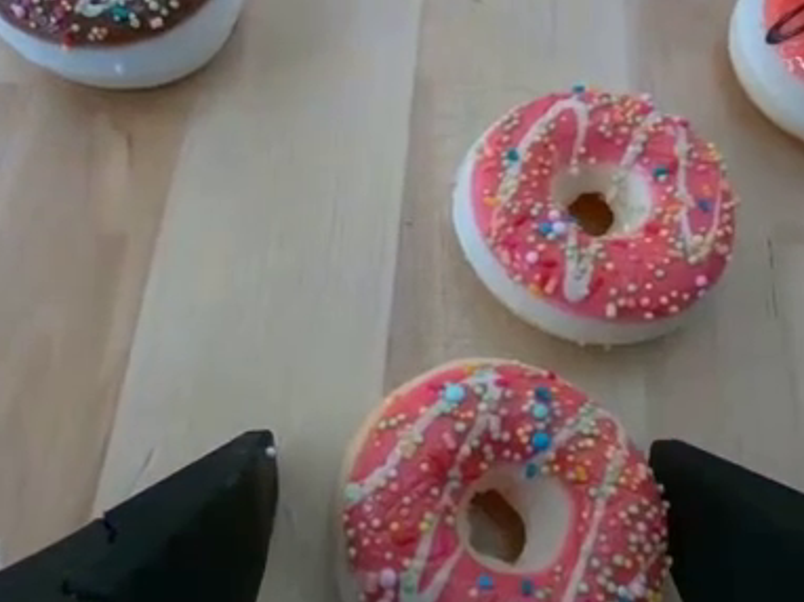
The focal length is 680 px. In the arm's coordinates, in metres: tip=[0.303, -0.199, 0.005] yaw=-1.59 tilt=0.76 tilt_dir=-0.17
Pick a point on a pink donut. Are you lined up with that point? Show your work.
Pink donut: at (504, 525)
Where the gripper would land if lowered vertically: (468, 467)
Offset right in the image ~ 0.006 m
Offset up in the image ~ -0.009 m
Image right, in the arm's axes = (cos(yaw), sin(yaw)) = (cos(-1.59), sin(-1.59)) = (-0.019, -1.000)
Image up, in the arm's axes = (-sin(yaw), cos(yaw)) = (1.000, -0.019)
Move = offset right * image right + offset up * image up = 0.006 * (-0.019, -1.000) + (-0.009) * (1.000, -0.019) = (-0.009, -0.006) m
Target = tip + move = (0.303, -0.199) + (-0.009, -0.006) = (0.294, -0.205) m
Distance to move = sqrt((-0.009)**2 + (-0.006)**2) = 0.011 m
Lined up (within 0.02 m)? 0.011 < 0.02, so yes
